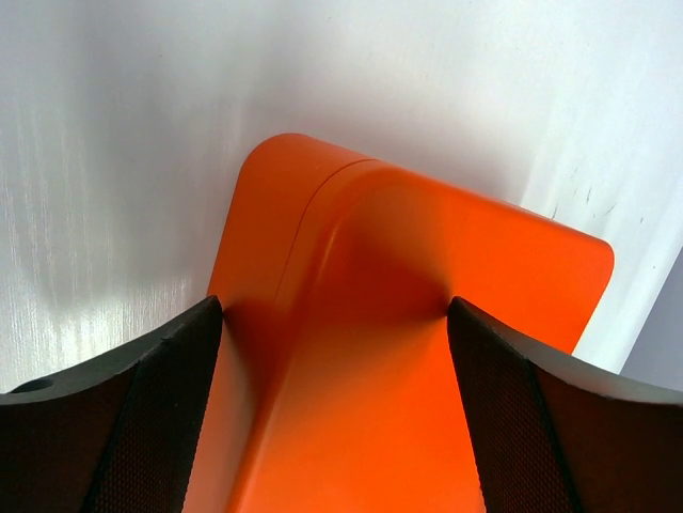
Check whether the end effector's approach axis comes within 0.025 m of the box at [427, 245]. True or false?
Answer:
False
